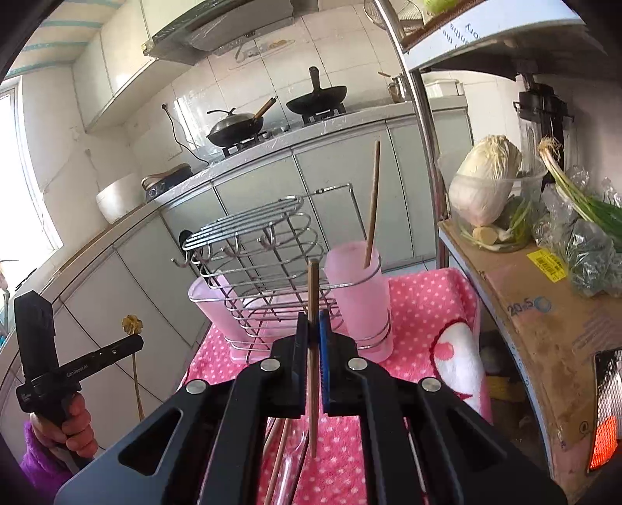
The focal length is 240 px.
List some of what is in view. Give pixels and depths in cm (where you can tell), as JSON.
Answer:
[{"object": "cabbage", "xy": [485, 178], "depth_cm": 31.3}, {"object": "single chopstick", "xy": [374, 201]}, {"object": "thin gold utensil", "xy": [136, 377]}, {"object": "shelf", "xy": [543, 311]}]

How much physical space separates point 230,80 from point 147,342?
1.563 meters

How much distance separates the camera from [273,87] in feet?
3.934

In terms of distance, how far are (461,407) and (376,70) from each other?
1.593 m

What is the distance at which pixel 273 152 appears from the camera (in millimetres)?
903

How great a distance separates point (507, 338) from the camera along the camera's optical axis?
23.8cm

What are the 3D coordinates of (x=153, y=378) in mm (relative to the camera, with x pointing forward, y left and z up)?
(779, 694, -539)

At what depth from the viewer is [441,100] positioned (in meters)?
0.706

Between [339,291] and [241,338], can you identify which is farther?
[241,338]

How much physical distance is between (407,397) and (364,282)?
0.536 ft

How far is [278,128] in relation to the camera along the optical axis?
134.4 cm

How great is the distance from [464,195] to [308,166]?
0.697 metres

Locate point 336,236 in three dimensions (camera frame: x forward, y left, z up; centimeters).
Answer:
(109.3, -11.2, 9.1)

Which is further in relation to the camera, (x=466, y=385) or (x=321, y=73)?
(x=321, y=73)

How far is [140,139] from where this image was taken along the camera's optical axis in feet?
4.509

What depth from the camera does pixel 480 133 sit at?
692 millimetres

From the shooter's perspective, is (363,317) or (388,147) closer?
(363,317)

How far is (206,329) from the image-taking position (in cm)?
126.6
